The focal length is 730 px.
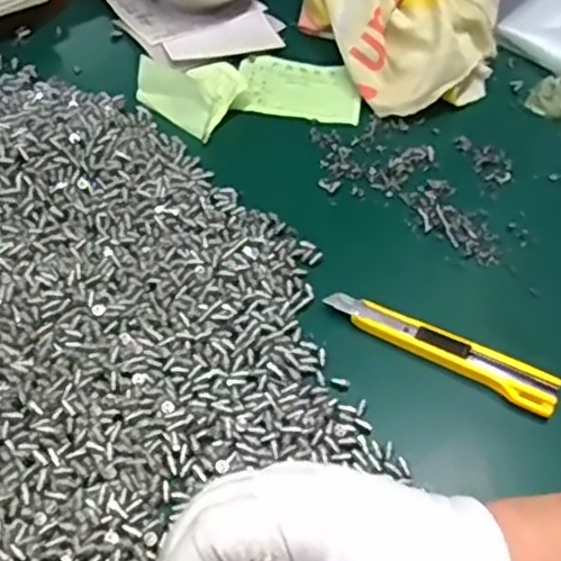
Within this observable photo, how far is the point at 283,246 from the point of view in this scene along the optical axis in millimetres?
440

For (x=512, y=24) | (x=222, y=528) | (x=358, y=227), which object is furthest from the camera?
(x=512, y=24)

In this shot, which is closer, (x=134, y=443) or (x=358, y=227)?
(x=134, y=443)

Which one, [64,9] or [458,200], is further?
[64,9]

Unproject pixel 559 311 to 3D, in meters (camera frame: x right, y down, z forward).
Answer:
(0.162, 0.018, 0.429)

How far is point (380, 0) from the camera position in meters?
0.528

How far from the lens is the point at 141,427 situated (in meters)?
0.356

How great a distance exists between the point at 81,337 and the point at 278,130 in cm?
21.3

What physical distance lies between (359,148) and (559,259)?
14.9cm

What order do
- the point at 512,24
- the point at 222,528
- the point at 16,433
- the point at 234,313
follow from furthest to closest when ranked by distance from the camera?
the point at 512,24 → the point at 234,313 → the point at 16,433 → the point at 222,528

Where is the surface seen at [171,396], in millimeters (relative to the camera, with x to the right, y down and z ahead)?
(-56, 59, 370)

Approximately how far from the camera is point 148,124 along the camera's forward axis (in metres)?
0.506

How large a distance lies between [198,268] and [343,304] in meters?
0.086

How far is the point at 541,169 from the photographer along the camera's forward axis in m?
0.497

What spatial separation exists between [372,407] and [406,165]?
0.186m

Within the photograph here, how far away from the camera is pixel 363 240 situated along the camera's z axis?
17.69 inches

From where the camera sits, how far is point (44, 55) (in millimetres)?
561

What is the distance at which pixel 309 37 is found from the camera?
585 mm

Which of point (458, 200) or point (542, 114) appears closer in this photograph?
point (458, 200)

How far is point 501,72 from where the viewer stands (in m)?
0.565

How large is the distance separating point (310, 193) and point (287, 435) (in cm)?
17.7

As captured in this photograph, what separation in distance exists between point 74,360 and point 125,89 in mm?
237

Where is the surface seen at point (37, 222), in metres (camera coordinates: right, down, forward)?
(-0.145, -0.035, 0.433)
